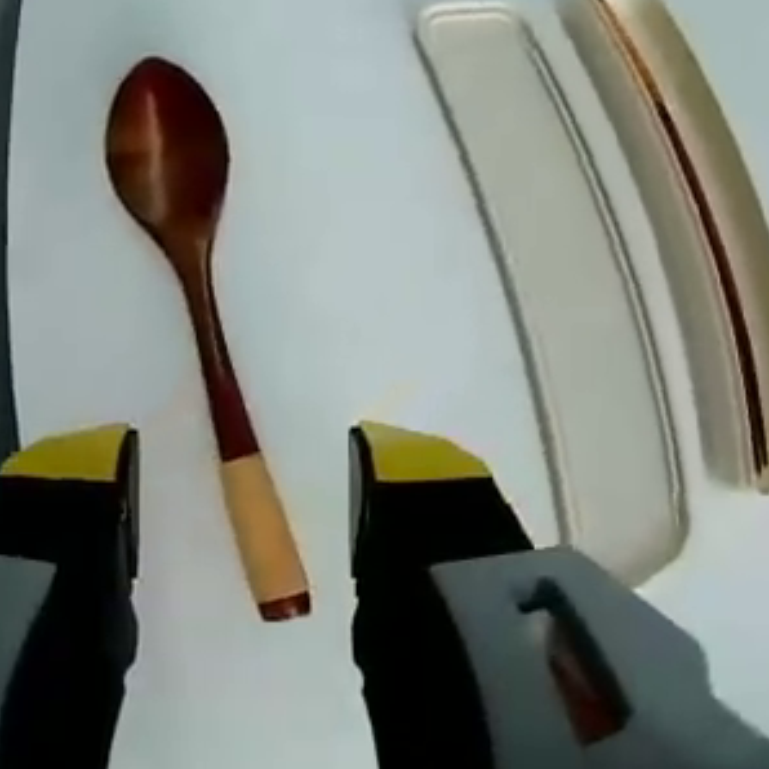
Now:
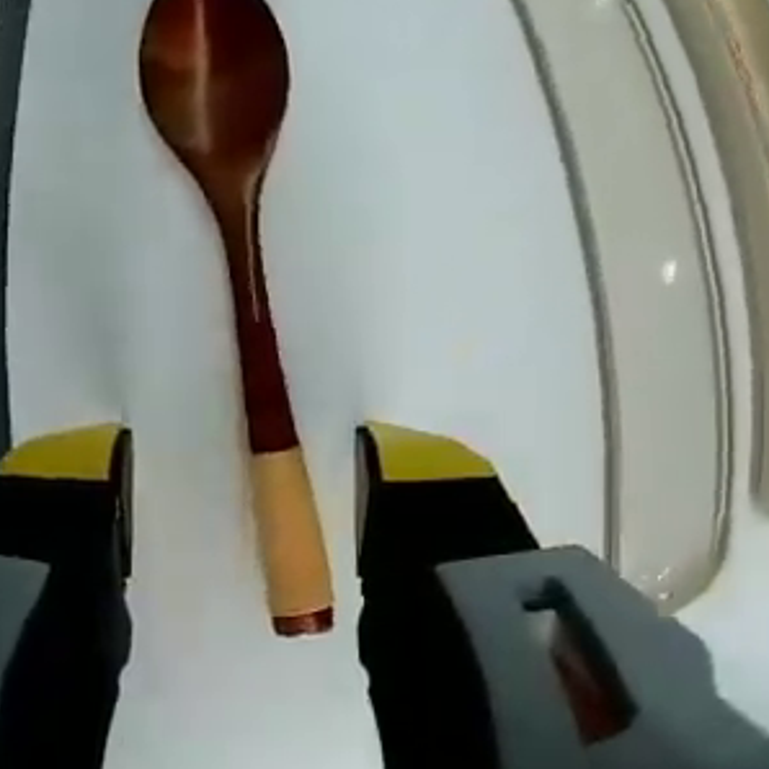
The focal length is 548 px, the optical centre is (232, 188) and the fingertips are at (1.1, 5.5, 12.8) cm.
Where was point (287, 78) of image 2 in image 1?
[227, 152]
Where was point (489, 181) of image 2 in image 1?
[408, 228]
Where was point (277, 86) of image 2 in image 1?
[219, 159]
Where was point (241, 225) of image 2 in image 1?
[197, 279]
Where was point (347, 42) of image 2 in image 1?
[277, 117]
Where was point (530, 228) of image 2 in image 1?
[449, 265]
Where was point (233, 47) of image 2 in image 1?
[179, 130]
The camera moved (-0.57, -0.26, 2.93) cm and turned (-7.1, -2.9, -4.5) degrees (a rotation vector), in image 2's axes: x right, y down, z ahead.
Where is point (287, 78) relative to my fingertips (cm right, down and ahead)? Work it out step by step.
Same point in image 1: (227, 152)
Lens distortion: small
Corrected for the turn = (227, 152) rotated by (7.1, 2.9, 4.5) degrees = (260, 84)
Disparity in x = 260 - 287 = -27 px
Pixels from centre = 260 - 232 = 28 px
Depth = (focal length * move right - pixels from centre * move ahead) / disparity = (548 * (-0.57) - 28 * 2.93) / (-27) = (-312.36 - 82.04) / (-27) = -394.4 / (-27) = 14.6 cm
Right of the camera = (x - centre x) * depth / focal length = (287 - 232) * 14.6 / 548 = 1.5 cm
Down from the camera = (y - centre y) * depth / focal length = (78 - 188) * 14.6 / 548 = -2.9 cm
Offset = (right, down, depth) - fingertips = (1.5, -2.9, 14.6) - (1.1, 5.5, 12.8) = (0.4, -8.4, 1.8) cm
Between the fingers? no
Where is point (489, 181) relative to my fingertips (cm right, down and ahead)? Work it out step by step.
Same point in image 1: (408, 228)
Lens distortion: too large to triangulate
Depth ≈ 14.3 cm
Right of the camera ≈ 7.3 cm
Down from the camera ≈ -0.2 cm
Offset = (right, down, depth) - fingertips = (7.3, -0.2, 14.3) - (1.1, 5.5, 12.8) = (6.2, -5.7, 1.5) cm
Between the fingers? no
